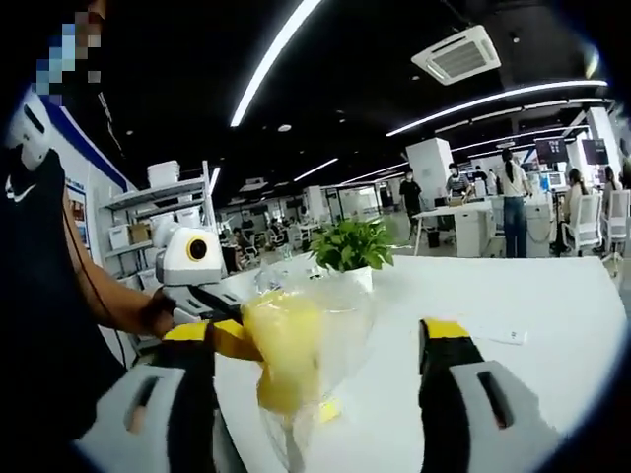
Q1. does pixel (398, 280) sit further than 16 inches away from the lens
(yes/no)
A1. Yes.

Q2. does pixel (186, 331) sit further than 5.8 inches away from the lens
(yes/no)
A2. No.

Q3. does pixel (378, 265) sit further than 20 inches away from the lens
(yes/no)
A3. Yes.

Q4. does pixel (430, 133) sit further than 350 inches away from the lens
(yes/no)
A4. No.

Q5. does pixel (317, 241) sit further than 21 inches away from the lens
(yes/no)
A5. Yes.

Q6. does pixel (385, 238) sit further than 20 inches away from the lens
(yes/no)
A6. Yes.

